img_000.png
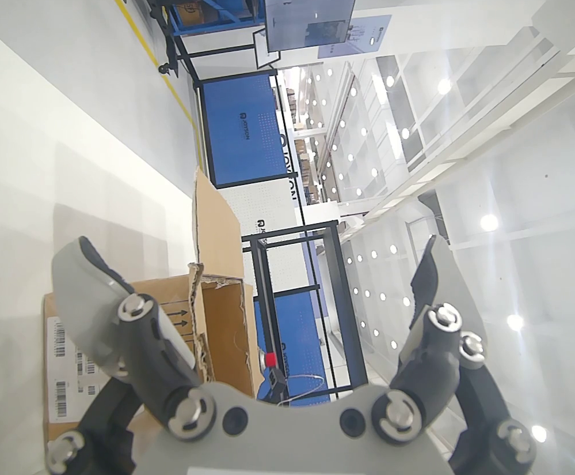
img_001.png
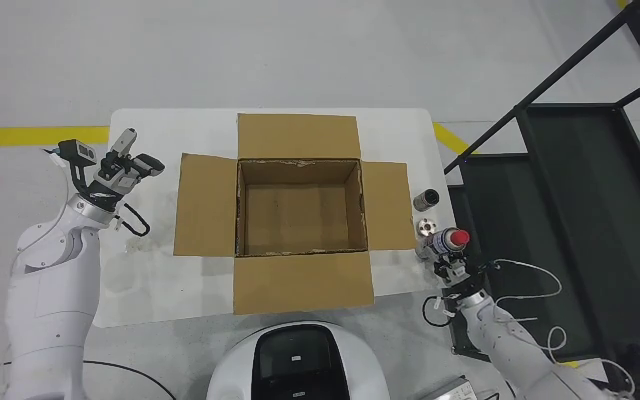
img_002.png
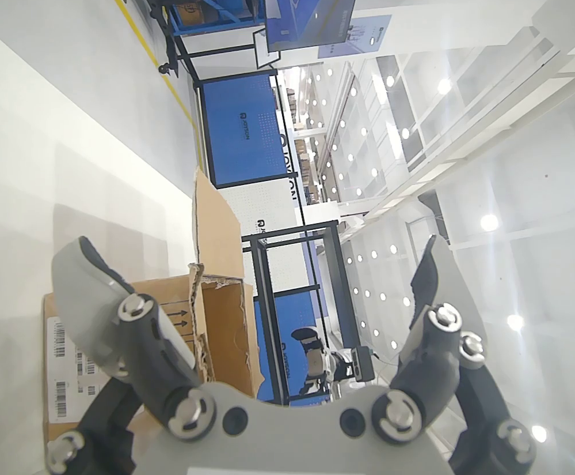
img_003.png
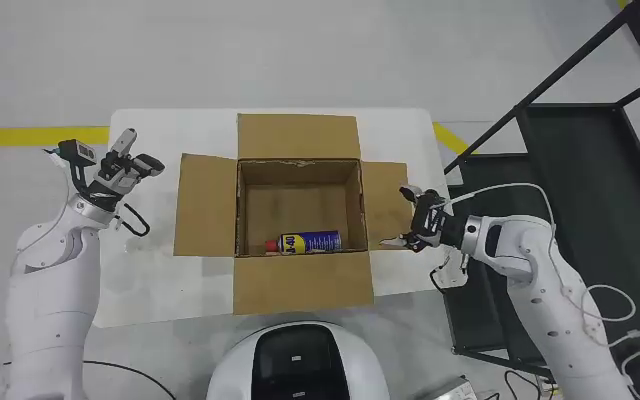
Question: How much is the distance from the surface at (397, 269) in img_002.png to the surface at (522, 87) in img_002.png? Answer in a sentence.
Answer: The surface at (522, 87) in img_002.png lies at a distance from the surface at (397, 269) in img_002.png of about 13.1 ft.

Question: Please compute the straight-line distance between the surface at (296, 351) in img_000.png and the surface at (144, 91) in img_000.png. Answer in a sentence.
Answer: The surface at (296, 351) in img_000.png and the surface at (144, 91) in img_000.png sit about 9.8 ft from each other.

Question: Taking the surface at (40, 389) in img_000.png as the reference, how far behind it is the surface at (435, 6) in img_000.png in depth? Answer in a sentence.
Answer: The depth of the surface at (435, 6) in img_000.png exceeds that of the surface at (40, 389) in img_000.png by 9.2 ft.

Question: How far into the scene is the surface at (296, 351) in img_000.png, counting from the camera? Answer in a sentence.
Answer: The surface at (296, 351) in img_000.png sits 10.7 ft from the camera.

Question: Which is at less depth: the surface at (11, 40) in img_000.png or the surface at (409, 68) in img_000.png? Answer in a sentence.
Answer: In the depth comparison of the surface at (11, 40) in img_000.png and the surface at (409, 68) in img_000.png, the closer one is the surface at (11, 40) in img_000.png.

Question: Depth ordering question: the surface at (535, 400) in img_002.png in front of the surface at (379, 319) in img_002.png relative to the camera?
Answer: yes

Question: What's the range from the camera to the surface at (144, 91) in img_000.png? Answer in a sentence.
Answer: The camera's distance to the surface at (144, 91) in img_000.png comes out to 6.8 ft.

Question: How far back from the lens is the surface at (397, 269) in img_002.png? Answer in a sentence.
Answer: From where the picture was taken, the surface at (397, 269) in img_002.png is about 19.4 ft away.

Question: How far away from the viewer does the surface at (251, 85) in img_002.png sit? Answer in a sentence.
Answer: The distance between the lens and the surface at (251, 85) in img_002.png is 12.1 ft.

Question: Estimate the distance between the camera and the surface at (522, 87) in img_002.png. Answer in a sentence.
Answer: The surface at (522, 87) in img_002.png sits 13.8 ft from the camera.

